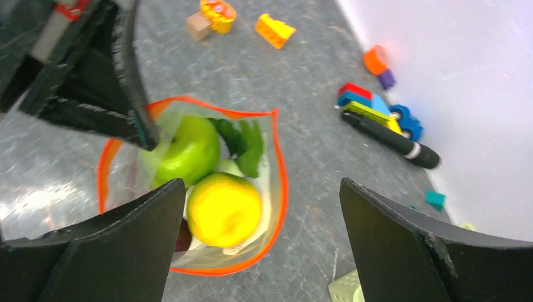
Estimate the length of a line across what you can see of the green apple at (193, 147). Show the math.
Real size: about 7.5 cm
Opposite edges: (153, 180), (216, 129)
Apparent size = sqrt((216 - 153)^2 + (180 - 129)^2) = 81 px
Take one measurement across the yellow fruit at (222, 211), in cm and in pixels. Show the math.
Real size: about 6.8 cm
Opposite edges: (213, 246), (233, 175)
Apparent size = sqrt((233 - 213)^2 + (246 - 175)^2) = 74 px
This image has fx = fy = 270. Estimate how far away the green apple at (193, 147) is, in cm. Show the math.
Distance = focal length * real size / apparent size = 270 * 7.5 / 81 = 25.0 cm
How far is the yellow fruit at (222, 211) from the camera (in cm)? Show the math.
Distance = focal length * real size / apparent size = 270 * 6.8 / 74 = 24.8 cm
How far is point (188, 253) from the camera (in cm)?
25.9
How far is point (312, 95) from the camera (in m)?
0.545
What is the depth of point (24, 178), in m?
0.341
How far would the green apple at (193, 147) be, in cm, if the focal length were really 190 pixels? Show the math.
Distance = focal length * real size / apparent size = 190 * 7.5 / 81 = 17.6 cm
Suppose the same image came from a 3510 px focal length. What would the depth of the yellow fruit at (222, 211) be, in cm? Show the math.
Distance = focal length * real size / apparent size = 3510 * 6.8 / 74 = 322.5 cm
